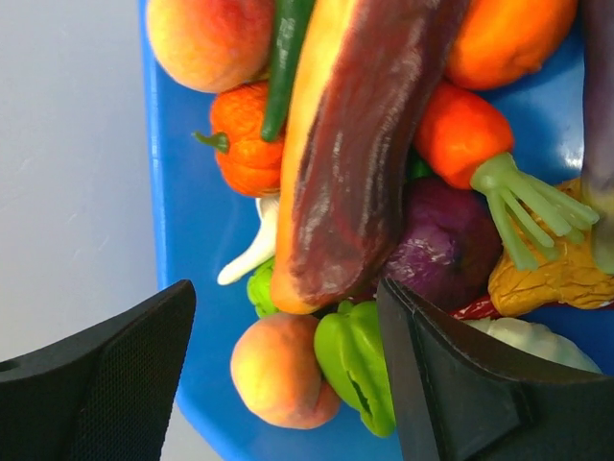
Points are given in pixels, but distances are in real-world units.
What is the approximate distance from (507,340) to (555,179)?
88mm

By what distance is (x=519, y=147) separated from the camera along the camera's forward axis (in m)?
0.225

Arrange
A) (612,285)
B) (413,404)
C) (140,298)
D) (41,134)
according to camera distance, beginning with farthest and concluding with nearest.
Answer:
(140,298), (41,134), (612,285), (413,404)

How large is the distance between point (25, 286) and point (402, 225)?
0.889ft

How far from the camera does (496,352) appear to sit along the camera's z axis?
0.081 meters

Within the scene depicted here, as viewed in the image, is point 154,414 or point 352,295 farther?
point 352,295

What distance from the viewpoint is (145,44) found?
0.906 feet

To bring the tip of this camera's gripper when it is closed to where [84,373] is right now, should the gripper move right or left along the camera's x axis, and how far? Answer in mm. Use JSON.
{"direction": "left", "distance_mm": 32}

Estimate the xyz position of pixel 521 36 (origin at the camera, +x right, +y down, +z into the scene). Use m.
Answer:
(0.091, -0.082, 0.176)

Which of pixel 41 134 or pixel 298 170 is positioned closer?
pixel 298 170

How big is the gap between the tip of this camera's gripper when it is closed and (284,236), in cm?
9.6

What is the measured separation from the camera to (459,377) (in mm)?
73

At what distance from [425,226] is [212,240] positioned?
0.558ft

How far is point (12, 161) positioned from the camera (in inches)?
11.77

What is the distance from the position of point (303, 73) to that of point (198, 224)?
0.141 meters

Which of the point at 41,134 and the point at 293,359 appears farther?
the point at 41,134

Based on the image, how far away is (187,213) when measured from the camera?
0.305 metres

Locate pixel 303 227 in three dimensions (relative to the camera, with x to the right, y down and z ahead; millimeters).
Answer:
(-2, -2, 231)

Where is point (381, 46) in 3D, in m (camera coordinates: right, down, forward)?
(0.034, -0.084, 0.190)

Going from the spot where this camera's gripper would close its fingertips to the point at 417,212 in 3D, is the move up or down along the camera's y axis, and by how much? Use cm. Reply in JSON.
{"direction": "up", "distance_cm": 3.0}

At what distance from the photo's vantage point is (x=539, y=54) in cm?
18.4

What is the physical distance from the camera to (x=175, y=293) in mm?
126

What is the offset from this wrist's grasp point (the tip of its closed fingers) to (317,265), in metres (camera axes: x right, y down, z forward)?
(0.013, -0.001, 0.076)

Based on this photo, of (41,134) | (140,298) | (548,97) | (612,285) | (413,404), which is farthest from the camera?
(140,298)

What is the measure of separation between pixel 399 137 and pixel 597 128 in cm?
8.0

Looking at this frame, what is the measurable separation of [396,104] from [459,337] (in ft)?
0.416

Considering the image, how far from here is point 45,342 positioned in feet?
0.998
